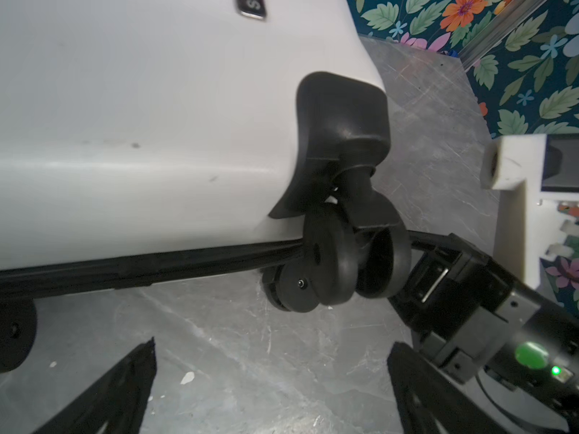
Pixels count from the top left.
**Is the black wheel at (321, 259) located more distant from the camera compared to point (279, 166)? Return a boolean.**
True

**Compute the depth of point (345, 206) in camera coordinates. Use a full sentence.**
From where the picture was taken, point (345, 206) is about 0.134 meters away.

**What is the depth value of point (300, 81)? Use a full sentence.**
From where the picture was taken, point (300, 81) is about 0.122 meters away.

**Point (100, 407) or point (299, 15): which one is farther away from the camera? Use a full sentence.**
In this photo, of point (100, 407) and point (299, 15), the more distant one is point (299, 15).

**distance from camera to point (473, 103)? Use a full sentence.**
Point (473, 103) lies at roughly 0.570 meters from the camera.

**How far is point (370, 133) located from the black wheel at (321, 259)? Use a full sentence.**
From point (370, 133) to the black wheel at (321, 259) it is 0.069 meters.

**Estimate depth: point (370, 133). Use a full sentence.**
In camera coordinates, point (370, 133) has a depth of 0.131 meters.

